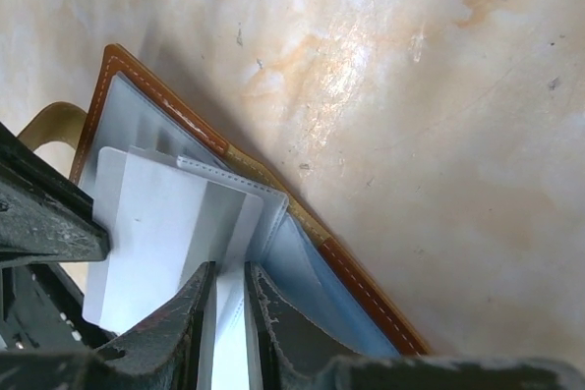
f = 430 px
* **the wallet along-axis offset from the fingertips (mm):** 49
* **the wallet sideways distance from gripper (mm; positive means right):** -33
